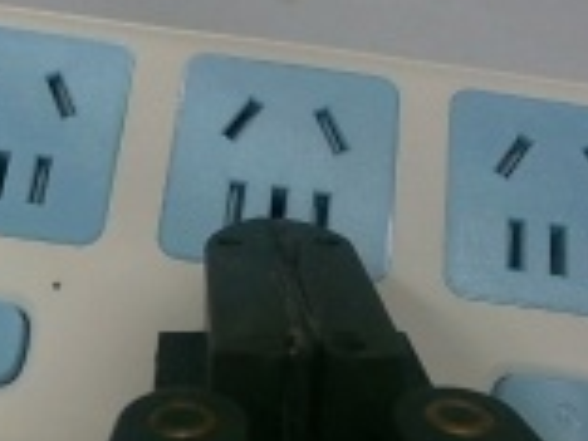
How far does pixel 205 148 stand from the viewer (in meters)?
0.12

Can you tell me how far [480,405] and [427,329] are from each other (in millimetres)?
46

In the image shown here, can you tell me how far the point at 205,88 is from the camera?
129 millimetres

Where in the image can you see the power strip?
(194, 224)

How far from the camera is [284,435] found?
0.08 meters

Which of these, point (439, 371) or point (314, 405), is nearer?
point (314, 405)

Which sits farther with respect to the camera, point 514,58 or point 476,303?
point 514,58

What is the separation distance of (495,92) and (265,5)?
2.22 inches

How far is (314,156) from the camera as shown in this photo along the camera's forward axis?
0.13 metres

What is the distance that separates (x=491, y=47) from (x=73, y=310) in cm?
10.5

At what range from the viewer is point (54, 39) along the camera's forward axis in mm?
128

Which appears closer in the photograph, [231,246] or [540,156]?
[231,246]

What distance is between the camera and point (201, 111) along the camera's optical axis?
12.7cm

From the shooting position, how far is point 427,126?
0.433 ft

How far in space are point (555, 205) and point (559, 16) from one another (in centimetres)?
6.5

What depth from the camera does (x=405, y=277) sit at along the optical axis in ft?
0.40

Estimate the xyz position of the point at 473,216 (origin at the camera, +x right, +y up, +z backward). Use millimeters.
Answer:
(27, 0, -128)

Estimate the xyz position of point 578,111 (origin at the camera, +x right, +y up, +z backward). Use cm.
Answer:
(4.5, 1.7, -13.7)
